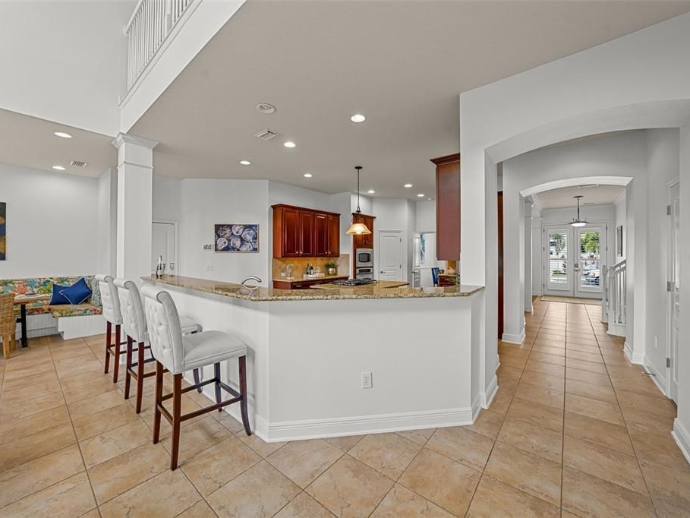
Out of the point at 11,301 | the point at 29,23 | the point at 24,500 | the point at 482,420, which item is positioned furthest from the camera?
the point at 11,301

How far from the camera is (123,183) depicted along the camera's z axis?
374cm

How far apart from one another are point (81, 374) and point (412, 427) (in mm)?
3572

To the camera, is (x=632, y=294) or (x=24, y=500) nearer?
(x=24, y=500)

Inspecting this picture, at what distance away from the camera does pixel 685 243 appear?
6.95 feet

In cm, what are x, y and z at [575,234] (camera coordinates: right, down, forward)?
(689, -74, 956)

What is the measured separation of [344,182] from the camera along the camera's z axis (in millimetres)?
6308

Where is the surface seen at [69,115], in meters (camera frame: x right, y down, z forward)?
(-3.03, -1.57, 3.49)

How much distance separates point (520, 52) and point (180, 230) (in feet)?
19.0

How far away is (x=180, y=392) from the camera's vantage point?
200 centimetres

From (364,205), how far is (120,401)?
5994 mm

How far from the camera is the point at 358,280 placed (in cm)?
619

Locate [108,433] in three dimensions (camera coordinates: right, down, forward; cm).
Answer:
(-175, 129, 235)

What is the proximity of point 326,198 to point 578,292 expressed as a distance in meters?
8.11

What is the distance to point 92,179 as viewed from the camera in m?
5.76

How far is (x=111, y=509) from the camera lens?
5.42ft

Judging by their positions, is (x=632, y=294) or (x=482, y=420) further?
(x=632, y=294)

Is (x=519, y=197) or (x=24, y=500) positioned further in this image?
(x=519, y=197)

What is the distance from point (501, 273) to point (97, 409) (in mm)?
5022

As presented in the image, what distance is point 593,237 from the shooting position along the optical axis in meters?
9.27

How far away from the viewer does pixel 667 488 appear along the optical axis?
180 centimetres

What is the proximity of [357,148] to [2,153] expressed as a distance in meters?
4.89

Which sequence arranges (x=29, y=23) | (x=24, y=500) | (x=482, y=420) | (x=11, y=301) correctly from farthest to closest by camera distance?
(x=11, y=301)
(x=29, y=23)
(x=482, y=420)
(x=24, y=500)
